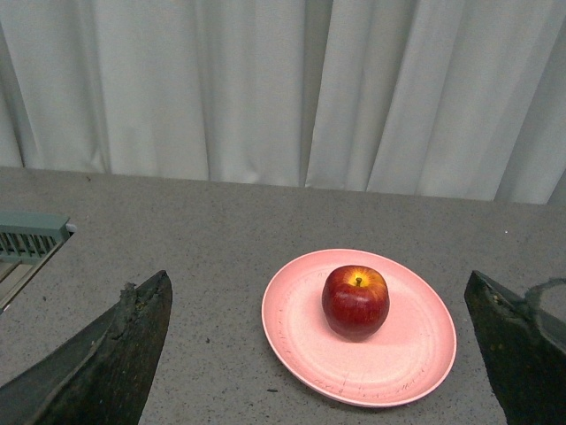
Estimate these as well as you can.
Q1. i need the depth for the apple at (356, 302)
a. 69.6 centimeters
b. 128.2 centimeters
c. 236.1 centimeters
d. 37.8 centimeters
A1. d.

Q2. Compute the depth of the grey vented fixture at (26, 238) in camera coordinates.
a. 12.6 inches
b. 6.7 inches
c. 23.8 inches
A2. c.

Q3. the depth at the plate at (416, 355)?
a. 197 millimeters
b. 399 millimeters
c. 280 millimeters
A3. b.

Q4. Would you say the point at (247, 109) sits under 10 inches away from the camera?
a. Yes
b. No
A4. b.

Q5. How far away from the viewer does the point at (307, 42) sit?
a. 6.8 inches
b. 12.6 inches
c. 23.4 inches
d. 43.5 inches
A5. c.

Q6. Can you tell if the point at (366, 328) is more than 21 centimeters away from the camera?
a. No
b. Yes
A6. b.

